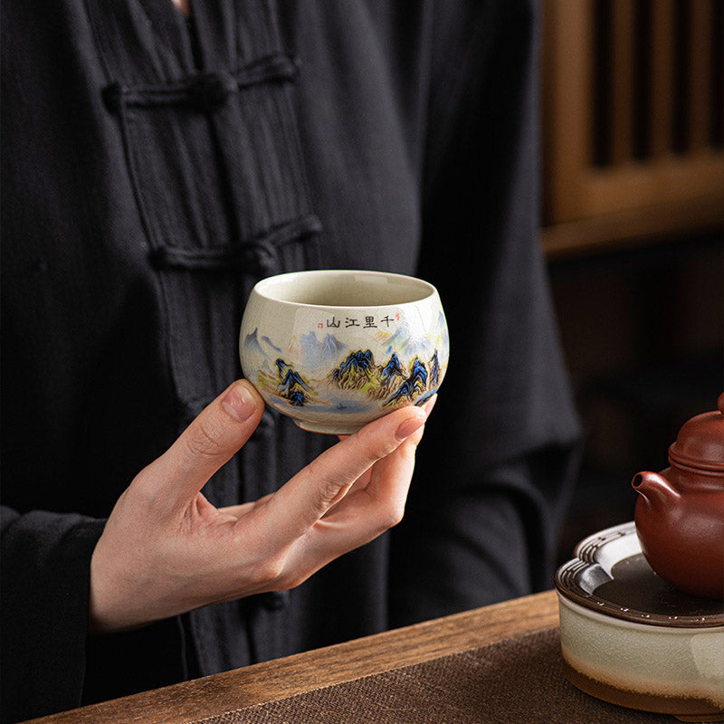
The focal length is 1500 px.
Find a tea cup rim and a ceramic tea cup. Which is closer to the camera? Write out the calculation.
Tea cup rim: at (344, 272), depth ≈ 60.6 cm
Ceramic tea cup: at (342, 345), depth ≈ 53.9 cm
Comparison: 53.9 < 60.6
Answer: ceramic tea cup
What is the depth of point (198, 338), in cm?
66.8
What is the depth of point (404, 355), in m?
0.546
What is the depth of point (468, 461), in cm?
77.8
